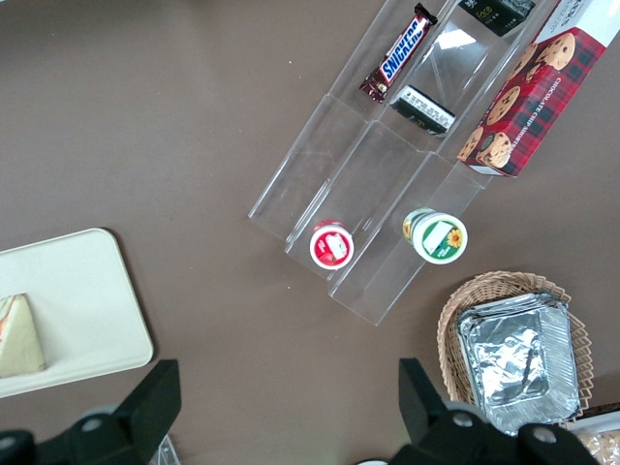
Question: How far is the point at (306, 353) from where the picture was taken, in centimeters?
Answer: approximately 64.1 cm

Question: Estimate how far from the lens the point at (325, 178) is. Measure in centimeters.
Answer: approximately 59.4 cm

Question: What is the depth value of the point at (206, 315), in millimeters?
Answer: approximately 636 mm

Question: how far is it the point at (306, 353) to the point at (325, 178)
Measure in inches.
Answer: approximately 11.4 in

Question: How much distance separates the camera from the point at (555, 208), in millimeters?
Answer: approximately 592 mm

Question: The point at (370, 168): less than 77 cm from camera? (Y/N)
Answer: Y

